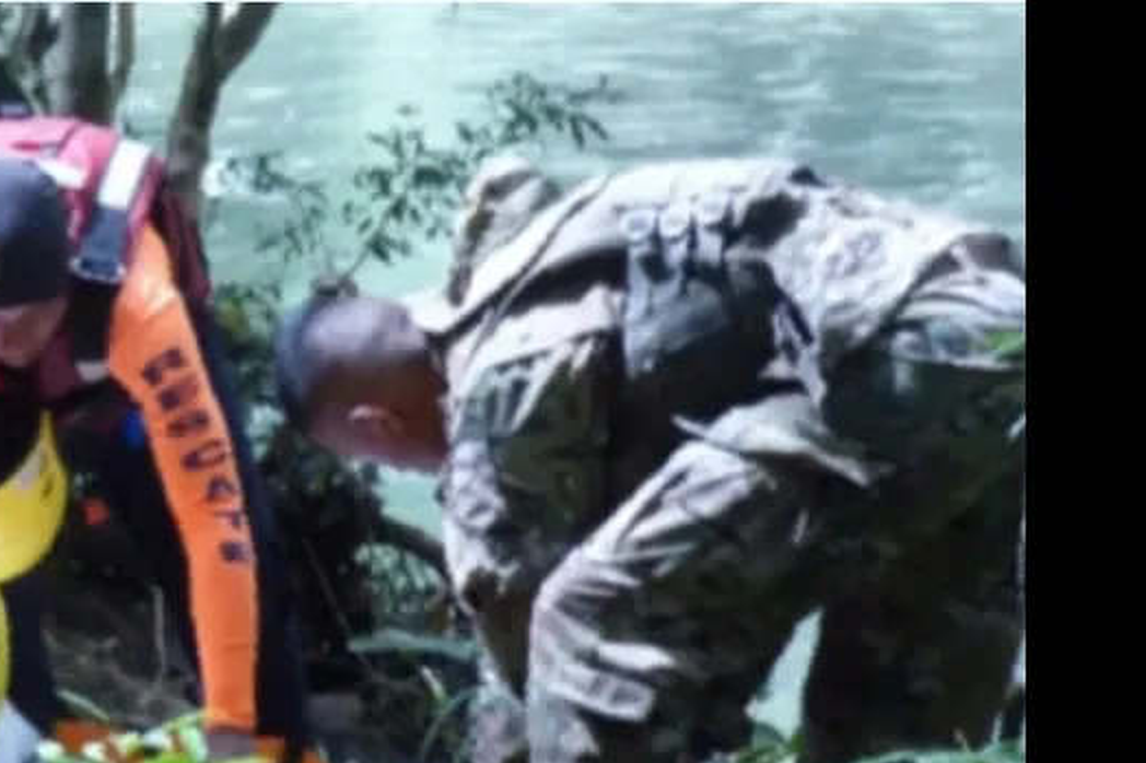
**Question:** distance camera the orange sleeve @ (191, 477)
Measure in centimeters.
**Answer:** The orange sleeve @ (191, 477) sits about 401.6 centimeters away.

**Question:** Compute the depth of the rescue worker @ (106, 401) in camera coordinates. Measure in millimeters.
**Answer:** Depth: 3948 millimeters.

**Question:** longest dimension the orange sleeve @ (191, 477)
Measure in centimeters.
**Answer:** I make the orange sleeve @ (191, 477) about 56.5 centimeters.

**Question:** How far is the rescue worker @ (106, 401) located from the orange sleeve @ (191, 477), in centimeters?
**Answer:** ~14.4 centimeters

